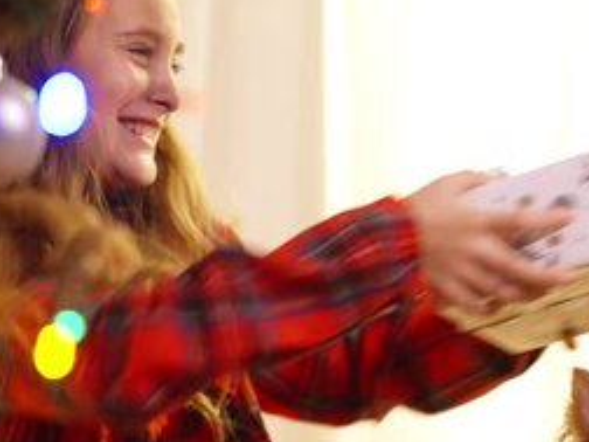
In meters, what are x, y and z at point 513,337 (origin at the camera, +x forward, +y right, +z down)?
(1.44, 0.17, 0.09)

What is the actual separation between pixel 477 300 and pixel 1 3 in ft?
1.36

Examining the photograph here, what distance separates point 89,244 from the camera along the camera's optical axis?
4.67 ft

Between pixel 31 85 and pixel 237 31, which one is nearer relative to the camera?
pixel 31 85

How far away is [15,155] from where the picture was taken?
1.10m

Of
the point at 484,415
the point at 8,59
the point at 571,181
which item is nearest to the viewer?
the point at 571,181

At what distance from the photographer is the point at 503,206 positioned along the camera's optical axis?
4.30ft

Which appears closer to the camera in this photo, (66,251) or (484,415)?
(66,251)

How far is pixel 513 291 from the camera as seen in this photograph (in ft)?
4.21

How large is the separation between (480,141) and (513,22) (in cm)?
17

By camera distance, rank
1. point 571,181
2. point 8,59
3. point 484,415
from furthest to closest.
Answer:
point 484,415 → point 8,59 → point 571,181

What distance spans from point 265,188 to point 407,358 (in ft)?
3.86

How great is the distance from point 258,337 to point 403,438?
51.7 inches

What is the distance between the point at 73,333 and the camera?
4.36 ft

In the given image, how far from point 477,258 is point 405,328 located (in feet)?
1.02

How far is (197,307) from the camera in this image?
4.31 feet

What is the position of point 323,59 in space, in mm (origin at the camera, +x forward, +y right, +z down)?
(2726, 42, -230)

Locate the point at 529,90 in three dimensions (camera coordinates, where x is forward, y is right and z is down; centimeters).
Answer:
(253, 31, -18)

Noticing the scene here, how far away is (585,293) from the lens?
1310mm

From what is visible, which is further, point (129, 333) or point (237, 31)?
point (237, 31)

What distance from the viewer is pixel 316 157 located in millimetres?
2712

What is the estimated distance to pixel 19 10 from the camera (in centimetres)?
106

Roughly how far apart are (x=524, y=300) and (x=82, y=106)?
0.42m
